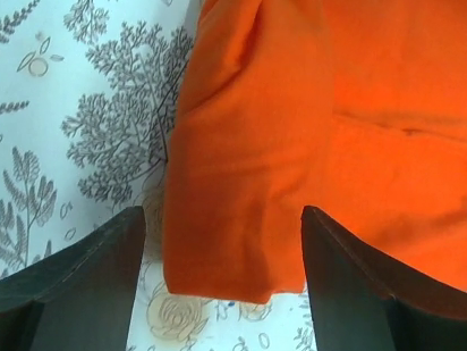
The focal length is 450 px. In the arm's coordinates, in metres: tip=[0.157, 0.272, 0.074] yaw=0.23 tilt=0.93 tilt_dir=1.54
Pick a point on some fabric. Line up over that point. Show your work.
Fabric: at (398, 86)
Spot straight below the gripper: (199, 209)
Offset right in the image ≈ 0.114 m
Offset up in the image ≈ 0.058 m
Image right, in the arm's axes = (cos(yaw), sin(yaw)) = (cos(0.23), sin(0.23)) = (0.974, 0.228)
Image up, in the arm's axes = (-sin(yaw), cos(yaw)) = (-0.228, 0.974)
Move = offset right × image right + offset up × image up = 0.114 × (0.974, 0.228) + 0.058 × (-0.228, 0.974) = (0.098, 0.082) m
New position = tip + move = (0.157, 0.272) + (0.098, 0.082) = (0.255, 0.354) m
Distance to move = √(0.098² + 0.082²) = 0.128 m
Lined up already (within 0.02 m)? 0.128 ≥ 0.02, so no
